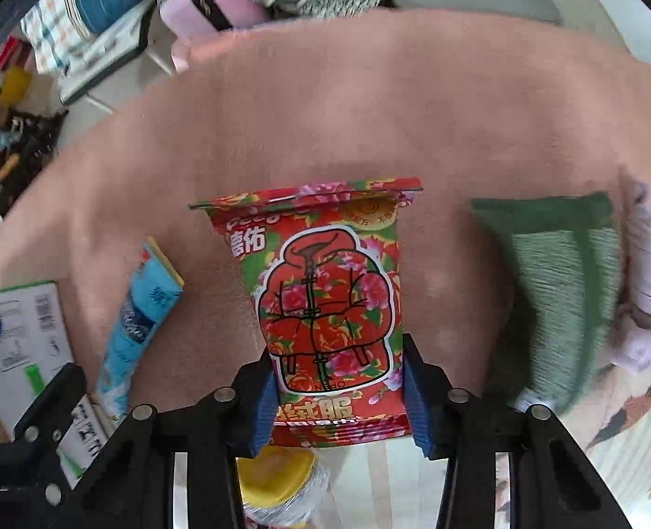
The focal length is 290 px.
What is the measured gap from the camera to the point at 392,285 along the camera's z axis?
0.10 meters

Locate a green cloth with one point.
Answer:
[561,291]

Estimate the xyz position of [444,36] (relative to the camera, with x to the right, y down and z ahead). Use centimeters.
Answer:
(6.3, -12.6, 10.9)

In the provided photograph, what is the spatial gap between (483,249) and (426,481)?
0.502 feet

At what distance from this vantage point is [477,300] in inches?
4.89

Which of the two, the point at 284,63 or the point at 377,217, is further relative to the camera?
the point at 284,63

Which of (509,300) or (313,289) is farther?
(509,300)

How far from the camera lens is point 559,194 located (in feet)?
0.36

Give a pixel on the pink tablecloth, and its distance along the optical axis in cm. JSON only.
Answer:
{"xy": [343, 114], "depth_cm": 12.4}

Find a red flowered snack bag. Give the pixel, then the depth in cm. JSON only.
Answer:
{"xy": [329, 304], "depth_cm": 9.7}

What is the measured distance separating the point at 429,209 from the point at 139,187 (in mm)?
169

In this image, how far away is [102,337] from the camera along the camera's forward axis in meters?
0.17

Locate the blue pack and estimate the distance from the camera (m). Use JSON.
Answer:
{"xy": [133, 323], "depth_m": 0.153}

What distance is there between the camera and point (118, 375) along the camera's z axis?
0.516 ft

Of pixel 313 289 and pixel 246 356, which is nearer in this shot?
pixel 313 289

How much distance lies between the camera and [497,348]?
0.413 feet

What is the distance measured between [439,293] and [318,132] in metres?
0.10

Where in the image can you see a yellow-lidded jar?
(282, 486)

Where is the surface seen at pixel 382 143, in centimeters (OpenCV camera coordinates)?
(2.6, -5.6, 12.2)

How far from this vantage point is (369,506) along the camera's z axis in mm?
151

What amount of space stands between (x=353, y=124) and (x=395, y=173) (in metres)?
0.03

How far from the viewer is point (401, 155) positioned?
4.79 inches
